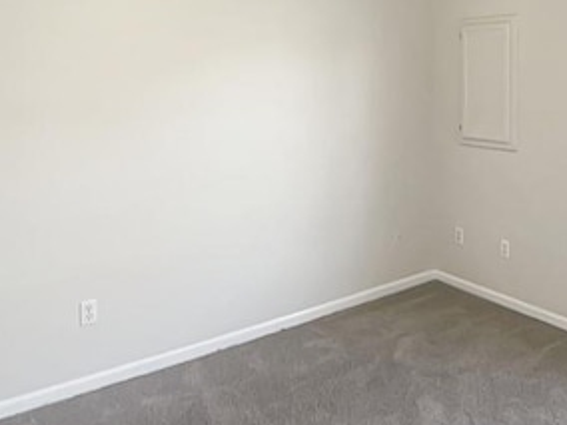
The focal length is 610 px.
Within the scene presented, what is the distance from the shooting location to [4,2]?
2820 mm

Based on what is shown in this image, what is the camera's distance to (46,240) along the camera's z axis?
3101 millimetres

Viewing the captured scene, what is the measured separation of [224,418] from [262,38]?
1.98 metres

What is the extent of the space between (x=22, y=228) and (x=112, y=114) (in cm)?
64

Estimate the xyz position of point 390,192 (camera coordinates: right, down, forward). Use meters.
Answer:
(0.76, -0.14, 4.20)

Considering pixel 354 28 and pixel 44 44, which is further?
pixel 354 28

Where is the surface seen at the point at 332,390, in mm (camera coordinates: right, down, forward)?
(264, 853, 3112)

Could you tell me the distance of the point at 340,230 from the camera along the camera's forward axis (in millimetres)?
4006

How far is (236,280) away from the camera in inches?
144

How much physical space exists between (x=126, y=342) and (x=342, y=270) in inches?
53.7

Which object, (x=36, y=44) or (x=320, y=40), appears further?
(x=320, y=40)

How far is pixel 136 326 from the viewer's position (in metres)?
3.40

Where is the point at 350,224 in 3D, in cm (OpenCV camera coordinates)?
(46, 7, 404)

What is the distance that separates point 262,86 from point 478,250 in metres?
1.87

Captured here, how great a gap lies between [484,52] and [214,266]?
7.10 feet

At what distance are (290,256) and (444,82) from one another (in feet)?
5.39

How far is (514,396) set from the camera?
2892mm

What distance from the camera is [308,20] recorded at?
3637 millimetres

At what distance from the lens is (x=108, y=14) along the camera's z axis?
3.05 metres

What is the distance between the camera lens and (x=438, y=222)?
14.6ft

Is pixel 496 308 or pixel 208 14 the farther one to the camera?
pixel 496 308
